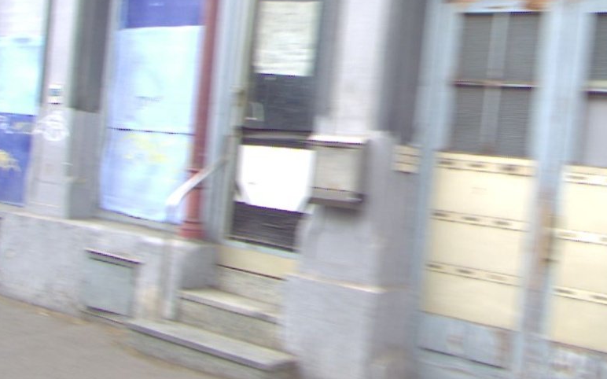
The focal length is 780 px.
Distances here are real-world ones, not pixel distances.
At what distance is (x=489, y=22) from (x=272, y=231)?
210 cm

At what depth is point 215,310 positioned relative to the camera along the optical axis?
5456mm

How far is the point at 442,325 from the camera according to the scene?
4.66m

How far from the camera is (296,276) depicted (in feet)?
16.4

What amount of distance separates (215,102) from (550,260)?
9.48 ft

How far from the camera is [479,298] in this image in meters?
4.48

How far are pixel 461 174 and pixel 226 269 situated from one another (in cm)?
201

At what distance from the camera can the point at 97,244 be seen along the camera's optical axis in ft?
21.0

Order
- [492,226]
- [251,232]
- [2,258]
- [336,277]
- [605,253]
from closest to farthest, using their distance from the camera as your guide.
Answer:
[605,253], [492,226], [336,277], [251,232], [2,258]

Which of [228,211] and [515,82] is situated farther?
[228,211]

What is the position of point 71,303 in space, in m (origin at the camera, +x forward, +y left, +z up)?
(6.53, 1.76, -0.87)

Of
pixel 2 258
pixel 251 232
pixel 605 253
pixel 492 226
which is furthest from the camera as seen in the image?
pixel 2 258

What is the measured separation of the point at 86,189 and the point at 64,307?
947mm

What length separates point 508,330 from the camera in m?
4.35

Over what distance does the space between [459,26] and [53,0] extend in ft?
12.6

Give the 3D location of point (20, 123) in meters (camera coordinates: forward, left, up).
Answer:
(7.71, 2.47, 0.56)

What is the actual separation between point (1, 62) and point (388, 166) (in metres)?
4.74

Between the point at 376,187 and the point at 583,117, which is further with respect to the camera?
the point at 376,187

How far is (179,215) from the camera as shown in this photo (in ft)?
20.4

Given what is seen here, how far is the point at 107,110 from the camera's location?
6.96 meters

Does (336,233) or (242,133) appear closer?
(336,233)

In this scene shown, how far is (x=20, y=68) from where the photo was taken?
7.78 m

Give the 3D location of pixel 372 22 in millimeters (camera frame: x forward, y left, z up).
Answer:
(4807, -430, 983)
